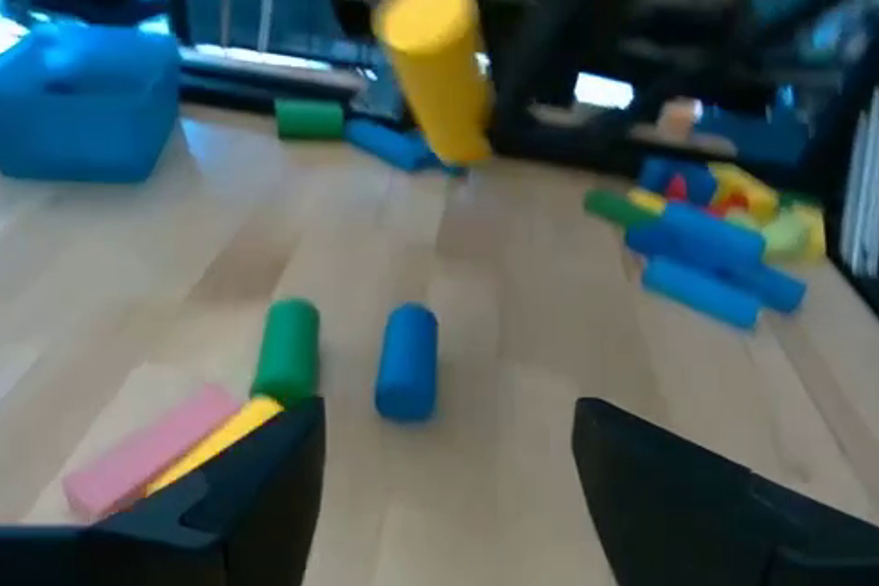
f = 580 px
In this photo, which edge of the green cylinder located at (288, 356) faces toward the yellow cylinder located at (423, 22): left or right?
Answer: Right.
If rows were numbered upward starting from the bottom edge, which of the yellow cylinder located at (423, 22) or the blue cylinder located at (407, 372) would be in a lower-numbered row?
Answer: The blue cylinder.
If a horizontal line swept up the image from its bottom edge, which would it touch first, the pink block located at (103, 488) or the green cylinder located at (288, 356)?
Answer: The pink block.
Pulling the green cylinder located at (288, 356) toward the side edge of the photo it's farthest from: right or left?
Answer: Right.
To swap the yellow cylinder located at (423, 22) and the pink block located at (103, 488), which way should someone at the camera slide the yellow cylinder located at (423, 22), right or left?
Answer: Left.
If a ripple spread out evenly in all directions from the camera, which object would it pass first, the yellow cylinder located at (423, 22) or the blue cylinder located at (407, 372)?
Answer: The yellow cylinder.
